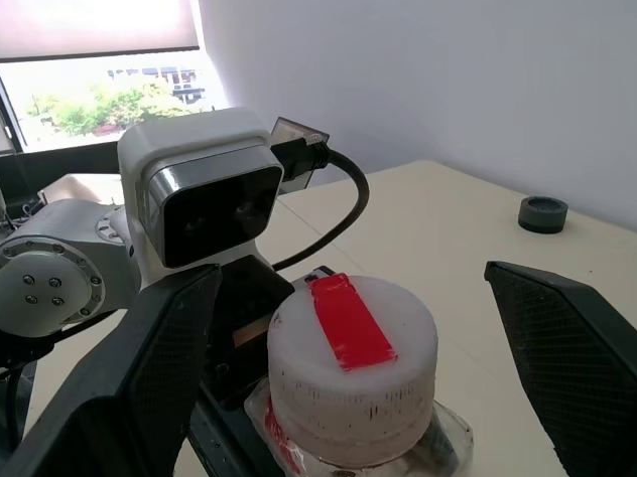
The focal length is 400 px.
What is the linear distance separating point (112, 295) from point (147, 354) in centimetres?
17.5

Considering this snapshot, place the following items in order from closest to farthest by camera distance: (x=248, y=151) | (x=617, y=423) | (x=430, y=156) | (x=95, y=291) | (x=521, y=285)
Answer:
(x=617, y=423)
(x=521, y=285)
(x=248, y=151)
(x=95, y=291)
(x=430, y=156)

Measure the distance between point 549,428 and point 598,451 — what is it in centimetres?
1.4

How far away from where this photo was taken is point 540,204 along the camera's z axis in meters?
0.596

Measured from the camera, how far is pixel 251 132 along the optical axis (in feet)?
0.404

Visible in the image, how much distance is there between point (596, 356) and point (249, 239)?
0.107 meters

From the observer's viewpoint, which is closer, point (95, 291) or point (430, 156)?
point (95, 291)

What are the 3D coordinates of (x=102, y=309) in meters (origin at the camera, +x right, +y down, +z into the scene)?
(-0.119, 0.039, 0.216)

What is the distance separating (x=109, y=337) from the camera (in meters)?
0.066

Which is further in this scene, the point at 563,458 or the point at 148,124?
the point at 148,124

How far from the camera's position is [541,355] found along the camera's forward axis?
7.9 cm

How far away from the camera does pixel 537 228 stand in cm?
56.7

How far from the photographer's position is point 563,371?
0.238ft

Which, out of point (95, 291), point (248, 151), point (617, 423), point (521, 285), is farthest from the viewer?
point (95, 291)

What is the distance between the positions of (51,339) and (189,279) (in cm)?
19.4

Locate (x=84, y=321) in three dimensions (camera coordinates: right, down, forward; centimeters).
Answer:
(-13.2, 4.7, 22.1)

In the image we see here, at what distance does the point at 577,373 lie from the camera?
0.069m

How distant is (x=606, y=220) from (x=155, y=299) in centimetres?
70.1

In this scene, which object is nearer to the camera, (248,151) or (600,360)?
(600,360)

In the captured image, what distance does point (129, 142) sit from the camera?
0.365 ft

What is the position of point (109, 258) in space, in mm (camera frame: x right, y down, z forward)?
(-109, 10, 204)

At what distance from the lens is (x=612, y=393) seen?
2.44 inches

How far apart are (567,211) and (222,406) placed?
643 millimetres
